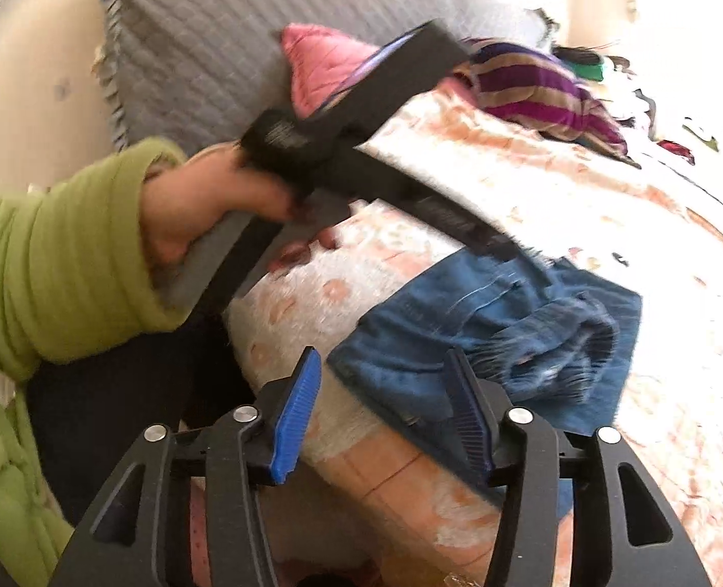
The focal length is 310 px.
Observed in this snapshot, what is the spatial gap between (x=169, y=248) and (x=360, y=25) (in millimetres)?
847

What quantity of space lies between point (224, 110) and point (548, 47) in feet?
6.004

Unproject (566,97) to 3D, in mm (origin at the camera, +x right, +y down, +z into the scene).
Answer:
(535, -515, 576)

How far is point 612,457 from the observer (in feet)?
0.166

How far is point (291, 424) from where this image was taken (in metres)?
0.083

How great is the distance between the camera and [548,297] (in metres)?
0.209

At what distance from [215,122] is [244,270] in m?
0.577

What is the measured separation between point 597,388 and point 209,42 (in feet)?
2.653

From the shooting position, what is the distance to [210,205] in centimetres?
12.2

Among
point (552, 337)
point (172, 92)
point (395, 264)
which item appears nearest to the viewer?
point (552, 337)

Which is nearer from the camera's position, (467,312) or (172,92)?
(467,312)

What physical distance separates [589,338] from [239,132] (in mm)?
712

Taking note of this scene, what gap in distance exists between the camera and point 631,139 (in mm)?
889

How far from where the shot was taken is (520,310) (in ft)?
0.674

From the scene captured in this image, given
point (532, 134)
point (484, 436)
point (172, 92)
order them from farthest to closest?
1. point (532, 134)
2. point (172, 92)
3. point (484, 436)

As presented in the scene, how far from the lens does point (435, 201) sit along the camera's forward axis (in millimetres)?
131

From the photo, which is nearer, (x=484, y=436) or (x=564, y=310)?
(x=484, y=436)

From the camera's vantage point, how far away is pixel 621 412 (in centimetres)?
16.8

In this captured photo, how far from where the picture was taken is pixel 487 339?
0.181m

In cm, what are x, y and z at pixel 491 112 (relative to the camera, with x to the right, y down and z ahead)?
(31.6, -44.4, 63.1)

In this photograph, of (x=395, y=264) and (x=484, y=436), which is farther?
(x=395, y=264)

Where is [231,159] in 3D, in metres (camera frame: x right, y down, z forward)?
(-0.056, -0.056, 0.117)

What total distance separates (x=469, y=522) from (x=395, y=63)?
0.817 feet
